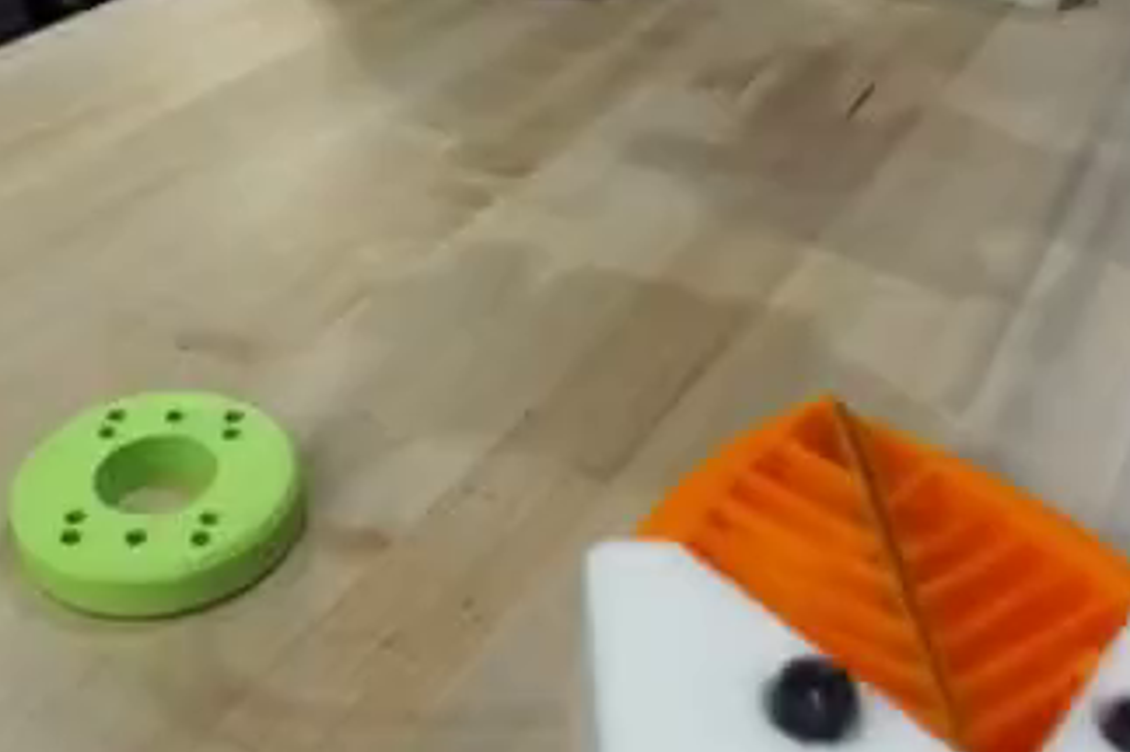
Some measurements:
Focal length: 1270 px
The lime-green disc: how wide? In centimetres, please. roughly 8.6 centimeters
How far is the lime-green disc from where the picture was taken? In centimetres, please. roughly 37.1 centimeters
